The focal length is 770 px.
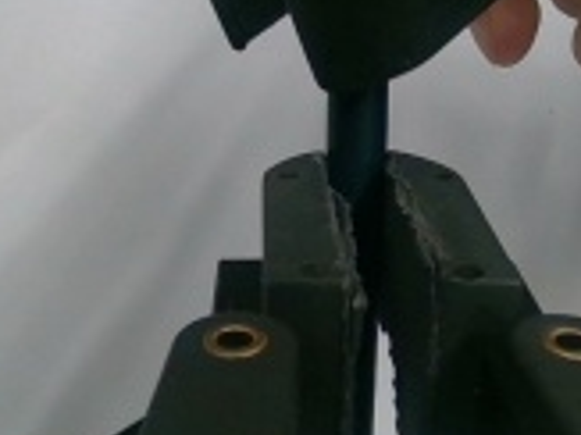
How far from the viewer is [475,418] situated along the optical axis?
0.067m

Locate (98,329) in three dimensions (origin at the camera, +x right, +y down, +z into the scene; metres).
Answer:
(-0.051, 0.030, 0.206)

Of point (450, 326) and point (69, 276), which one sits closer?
point (450, 326)

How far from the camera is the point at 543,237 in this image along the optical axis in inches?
9.63

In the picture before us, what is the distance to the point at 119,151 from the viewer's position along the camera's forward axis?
9.71 inches

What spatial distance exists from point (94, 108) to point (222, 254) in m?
0.074

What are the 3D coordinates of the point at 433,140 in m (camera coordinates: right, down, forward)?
(0.049, -0.027, 0.266)

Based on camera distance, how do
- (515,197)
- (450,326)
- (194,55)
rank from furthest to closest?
(194,55), (515,197), (450,326)

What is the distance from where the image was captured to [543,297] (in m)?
0.229

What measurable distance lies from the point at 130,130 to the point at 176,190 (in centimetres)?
3.0

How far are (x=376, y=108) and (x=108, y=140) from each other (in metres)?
0.174

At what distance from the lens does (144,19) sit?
291 mm

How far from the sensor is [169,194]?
23.8cm

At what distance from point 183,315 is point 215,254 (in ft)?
0.072

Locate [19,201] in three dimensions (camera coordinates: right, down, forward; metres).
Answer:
(-0.081, -0.005, 0.230)

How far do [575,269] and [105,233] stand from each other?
0.467ft

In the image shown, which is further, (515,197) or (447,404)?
(515,197)

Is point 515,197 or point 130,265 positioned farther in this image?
point 515,197

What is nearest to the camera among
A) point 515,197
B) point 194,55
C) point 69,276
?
point 69,276

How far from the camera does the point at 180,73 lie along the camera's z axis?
0.898ft

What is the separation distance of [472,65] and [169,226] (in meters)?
0.139

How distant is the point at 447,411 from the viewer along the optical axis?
66 millimetres

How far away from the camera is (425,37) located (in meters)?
0.084
